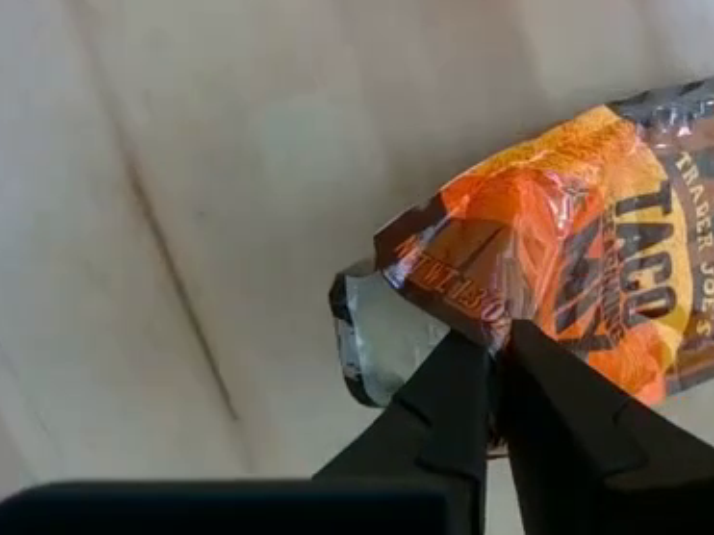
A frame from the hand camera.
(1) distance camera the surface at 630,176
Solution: 0.134 m
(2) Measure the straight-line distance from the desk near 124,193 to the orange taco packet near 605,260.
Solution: 0.096 m
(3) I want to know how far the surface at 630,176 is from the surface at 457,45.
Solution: 0.049 m
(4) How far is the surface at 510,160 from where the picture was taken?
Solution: 0.116 m
